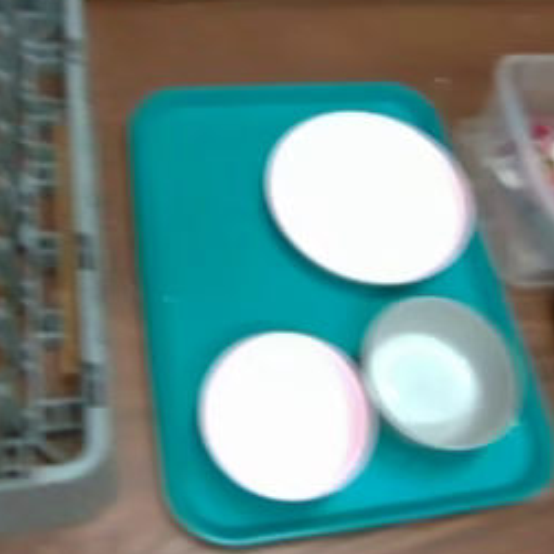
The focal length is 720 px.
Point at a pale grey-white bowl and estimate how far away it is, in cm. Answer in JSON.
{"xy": [438, 365], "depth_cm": 58.4}
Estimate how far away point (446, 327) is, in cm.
59.0
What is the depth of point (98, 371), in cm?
44.6
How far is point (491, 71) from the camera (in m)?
0.79
